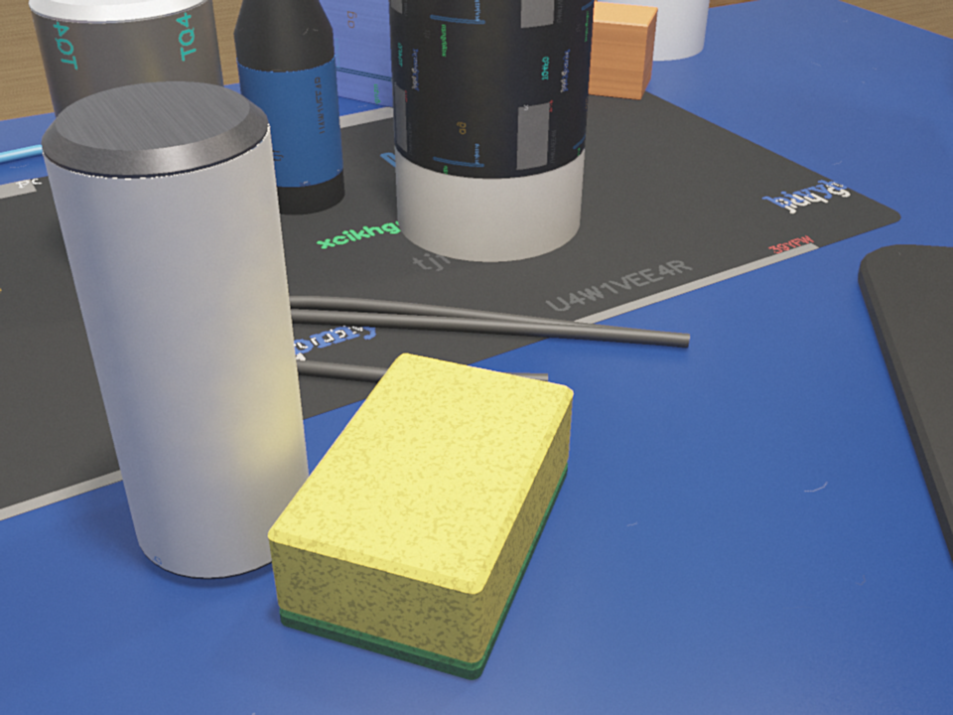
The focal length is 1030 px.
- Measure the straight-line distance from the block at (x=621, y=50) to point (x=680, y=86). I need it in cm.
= 5.6
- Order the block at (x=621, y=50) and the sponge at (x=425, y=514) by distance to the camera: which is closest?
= sponge
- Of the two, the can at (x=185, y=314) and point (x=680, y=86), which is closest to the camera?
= can at (x=185, y=314)
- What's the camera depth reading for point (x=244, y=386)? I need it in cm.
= 26.8
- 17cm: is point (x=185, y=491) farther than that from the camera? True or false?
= True
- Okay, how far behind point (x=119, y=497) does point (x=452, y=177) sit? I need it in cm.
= 11.1
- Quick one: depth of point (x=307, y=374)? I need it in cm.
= 38.7
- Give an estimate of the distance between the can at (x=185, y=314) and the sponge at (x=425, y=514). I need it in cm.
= 8.1
